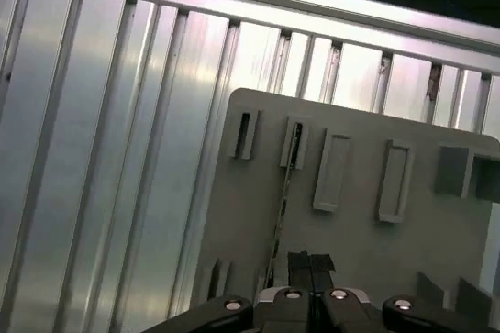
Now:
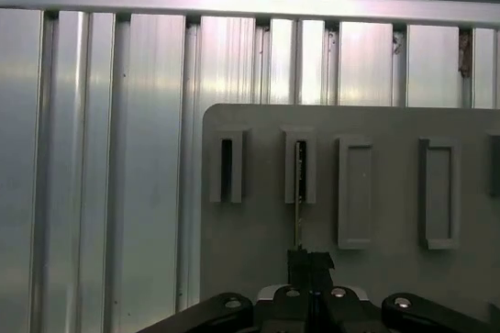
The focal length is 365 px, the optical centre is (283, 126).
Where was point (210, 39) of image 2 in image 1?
[244, 40]
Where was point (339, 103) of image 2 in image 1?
[333, 103]
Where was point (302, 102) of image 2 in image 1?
[305, 97]
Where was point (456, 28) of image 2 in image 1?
[430, 63]
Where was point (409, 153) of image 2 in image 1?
[378, 149]
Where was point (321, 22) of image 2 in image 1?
[329, 41]
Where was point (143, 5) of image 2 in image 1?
[199, 6]
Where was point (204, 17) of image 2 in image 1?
[242, 23]
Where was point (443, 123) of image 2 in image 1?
[407, 131]
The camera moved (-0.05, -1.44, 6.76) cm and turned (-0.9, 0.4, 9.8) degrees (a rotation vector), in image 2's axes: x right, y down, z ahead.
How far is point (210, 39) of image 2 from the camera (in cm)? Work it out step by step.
Same point in image 1: (244, 40)
Lens distortion: small
With the camera's turn undone = (244, 40) rotated by (0.9, -0.4, -9.8) degrees = (227, 42)
Disparity in x = 227 − 210 = 17 px
Pixels from centre = 227 − 283 = -56 px
Depth = (focal length × move right − pixels from centre × move ahead) ÷ disparity = (365 × (-0.05) − (-56) × 6.76) ÷ 17 = (-18.25 − (-378.56)) ÷ 17 = 360.31 ÷ 17 = 21.2 cm
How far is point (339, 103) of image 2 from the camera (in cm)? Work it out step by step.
Same point in image 1: (333, 103)
Lens distortion: small
With the camera's turn undone = (333, 103) rotated by (0.9, -0.4, -9.8) degrees = (325, 89)
Disparity in x = 325 − 339 = -14 px
Pixels from centre = 325 − 283 = 42 px
Depth = (focal length × move right − pixels from centre × move ahead) ÷ disparity = (365 × (-0.05) − 42 × 6.76) ÷ (-14) = (-18.25 − 283.92) ÷ (-14) = -302.17 ÷ (-14) = 21.6 cm
